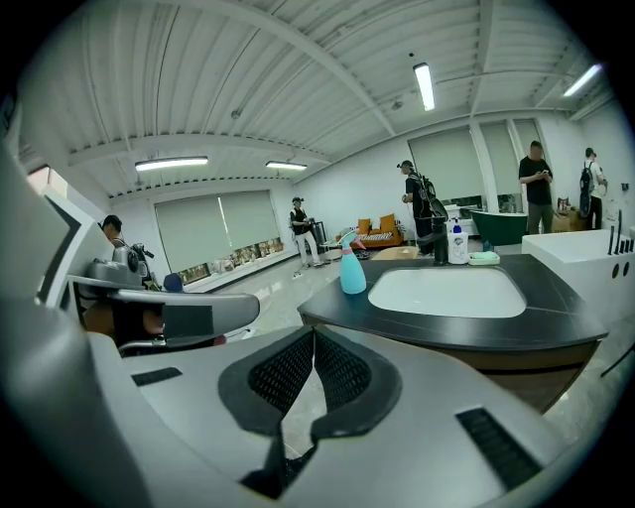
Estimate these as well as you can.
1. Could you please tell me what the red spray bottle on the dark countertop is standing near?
The spray bottle is actually light blue rather than red, and it stands near the white sink basin.
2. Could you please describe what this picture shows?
A wide-angle view of a bright white room with several people standing around, a dark countertop with a sink and bottles, and grey equipment in the foreground.
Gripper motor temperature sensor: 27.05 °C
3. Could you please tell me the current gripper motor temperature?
The gripper motor temperature is 27.05 °C.
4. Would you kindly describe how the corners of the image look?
Dark, with rounded fisheye vignetting.
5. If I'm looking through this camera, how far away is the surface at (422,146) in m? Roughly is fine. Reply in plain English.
Somewhere near 2.6 m.
